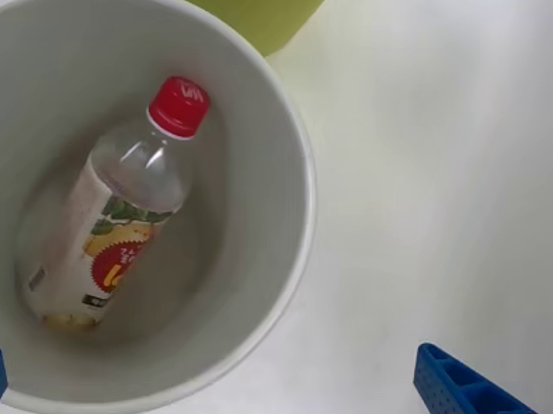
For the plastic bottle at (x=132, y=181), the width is 0.06m.
